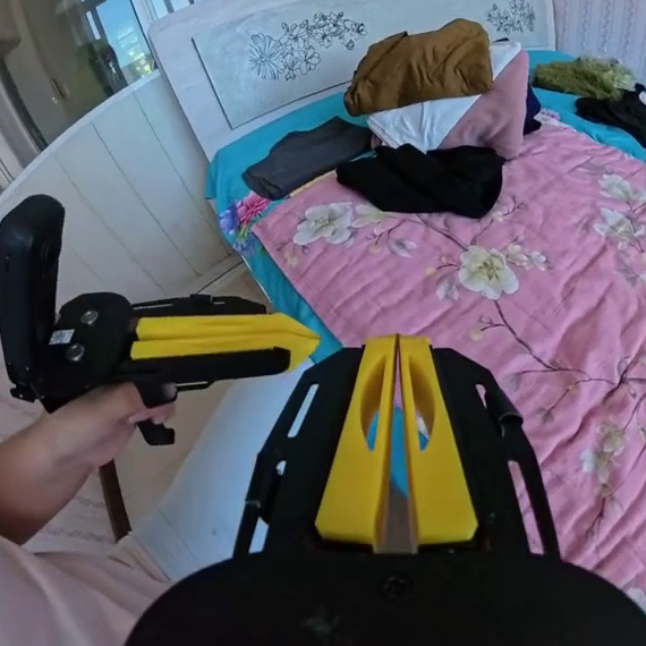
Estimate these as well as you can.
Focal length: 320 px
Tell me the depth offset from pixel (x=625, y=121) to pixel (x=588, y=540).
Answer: about -337 millimetres
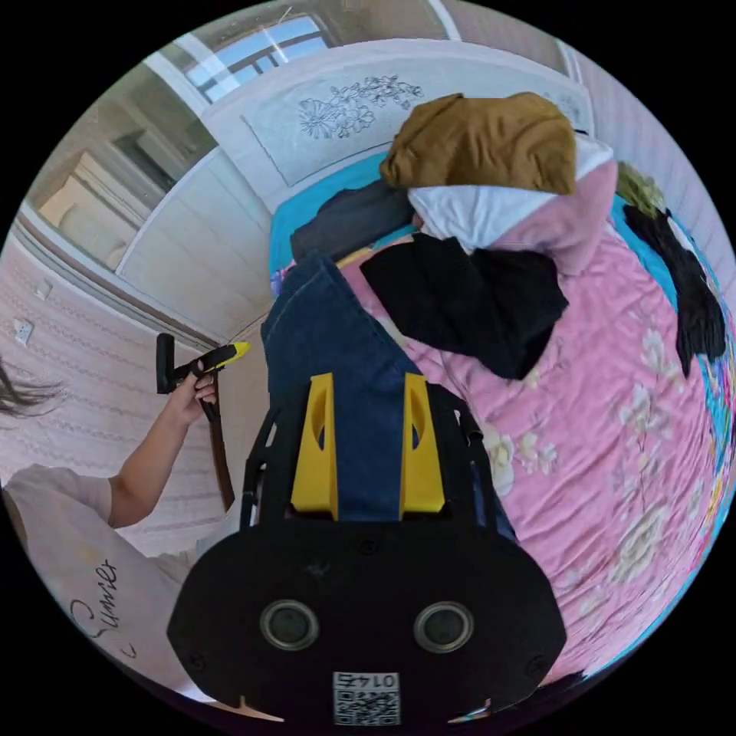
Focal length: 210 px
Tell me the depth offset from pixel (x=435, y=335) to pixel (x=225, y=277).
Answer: about 650 millimetres
